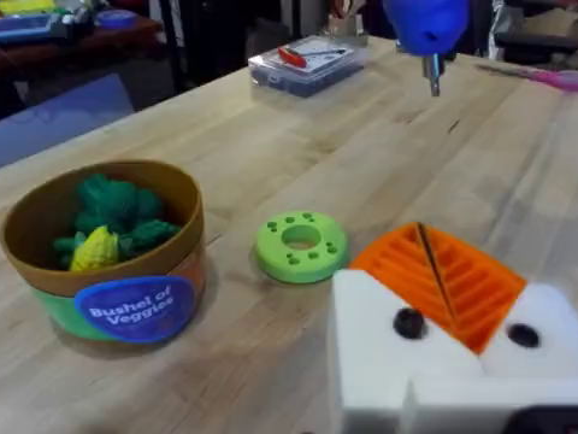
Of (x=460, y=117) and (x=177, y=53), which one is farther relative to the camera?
(x=177, y=53)

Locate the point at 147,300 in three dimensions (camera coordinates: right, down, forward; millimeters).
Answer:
(-97, 57, 306)

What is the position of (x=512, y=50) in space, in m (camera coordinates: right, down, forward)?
(0.685, -0.511, 1.314)

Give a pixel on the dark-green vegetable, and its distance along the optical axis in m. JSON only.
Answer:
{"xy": [117, 205], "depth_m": 0.347}

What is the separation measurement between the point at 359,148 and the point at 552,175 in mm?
244

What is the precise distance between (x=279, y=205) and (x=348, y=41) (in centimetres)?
56.1

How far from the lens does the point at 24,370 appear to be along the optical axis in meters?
0.335

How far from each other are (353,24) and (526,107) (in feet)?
1.329

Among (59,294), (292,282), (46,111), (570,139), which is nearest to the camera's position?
(59,294)

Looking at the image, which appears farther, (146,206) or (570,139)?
(570,139)

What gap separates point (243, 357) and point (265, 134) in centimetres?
37.1

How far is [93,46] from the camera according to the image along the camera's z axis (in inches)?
54.58

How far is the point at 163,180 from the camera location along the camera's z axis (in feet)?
1.252

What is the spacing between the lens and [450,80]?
787 mm

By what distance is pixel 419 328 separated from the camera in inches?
4.21

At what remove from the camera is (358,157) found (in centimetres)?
57.7

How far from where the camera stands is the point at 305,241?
0.438 metres

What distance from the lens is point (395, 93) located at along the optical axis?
74.5cm
